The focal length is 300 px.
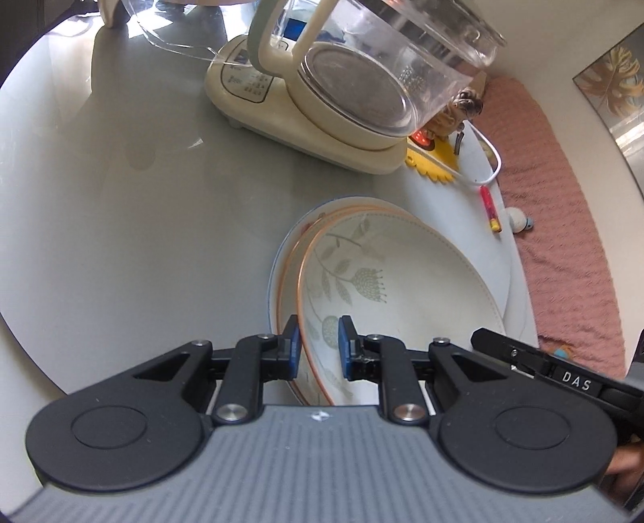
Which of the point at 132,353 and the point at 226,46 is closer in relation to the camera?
the point at 132,353

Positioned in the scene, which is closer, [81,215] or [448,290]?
[81,215]

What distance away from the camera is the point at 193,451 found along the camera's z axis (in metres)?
0.047

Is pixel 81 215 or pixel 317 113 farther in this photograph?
pixel 317 113

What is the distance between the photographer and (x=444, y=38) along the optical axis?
0.522 feet

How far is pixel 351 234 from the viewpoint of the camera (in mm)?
209

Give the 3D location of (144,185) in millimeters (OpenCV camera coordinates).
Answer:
(-135, -52, 201)

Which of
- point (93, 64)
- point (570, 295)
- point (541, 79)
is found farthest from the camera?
point (541, 79)

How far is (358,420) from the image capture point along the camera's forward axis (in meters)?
0.061

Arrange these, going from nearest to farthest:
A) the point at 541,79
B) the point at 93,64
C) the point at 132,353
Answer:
1. the point at 132,353
2. the point at 93,64
3. the point at 541,79

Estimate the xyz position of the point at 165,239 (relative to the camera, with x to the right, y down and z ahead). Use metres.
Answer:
(-0.110, -0.010, 0.197)

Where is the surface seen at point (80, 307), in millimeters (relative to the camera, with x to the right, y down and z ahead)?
(-158, 36, 151)

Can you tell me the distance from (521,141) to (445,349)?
1.738m

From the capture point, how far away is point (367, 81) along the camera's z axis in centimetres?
23.7

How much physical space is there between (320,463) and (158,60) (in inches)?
14.39

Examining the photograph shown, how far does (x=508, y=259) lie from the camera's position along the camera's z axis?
1.375 feet

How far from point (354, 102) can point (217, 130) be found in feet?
0.415

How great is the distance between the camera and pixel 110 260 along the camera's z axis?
0.172m

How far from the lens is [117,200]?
0.187 meters

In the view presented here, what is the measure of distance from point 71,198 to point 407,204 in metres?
0.330

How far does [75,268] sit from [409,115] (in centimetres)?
31.5

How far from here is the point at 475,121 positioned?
4.909 feet

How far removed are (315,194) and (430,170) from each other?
0.195 metres
